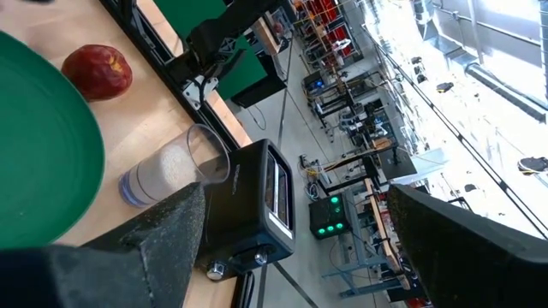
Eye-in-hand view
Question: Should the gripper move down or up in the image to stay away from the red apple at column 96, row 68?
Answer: Down

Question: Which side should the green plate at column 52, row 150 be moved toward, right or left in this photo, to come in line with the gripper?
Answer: Right

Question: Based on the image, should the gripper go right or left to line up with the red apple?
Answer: Left

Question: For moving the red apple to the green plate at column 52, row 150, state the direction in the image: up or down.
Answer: Down

